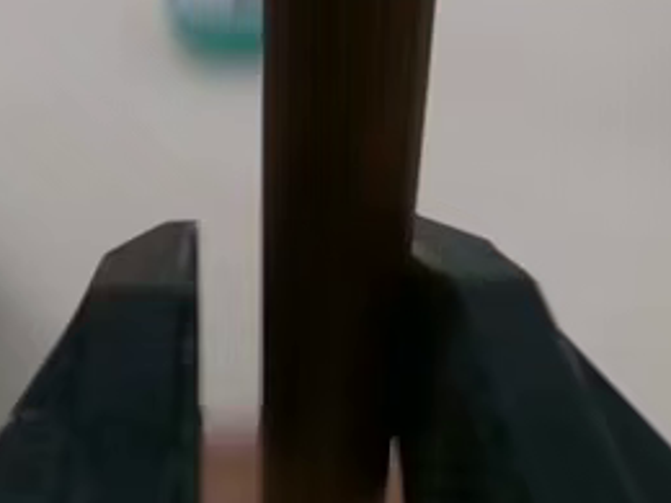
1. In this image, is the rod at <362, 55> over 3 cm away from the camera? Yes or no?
Yes.
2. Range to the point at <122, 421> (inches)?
It's about 2.6 in away.
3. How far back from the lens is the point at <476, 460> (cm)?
The depth is 7.3 cm.
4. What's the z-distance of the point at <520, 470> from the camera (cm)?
Maybe 6.9 cm.
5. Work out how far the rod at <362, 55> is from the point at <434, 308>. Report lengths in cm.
It's about 2.1 cm.
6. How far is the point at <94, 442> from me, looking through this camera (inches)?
Its depth is about 2.6 in.
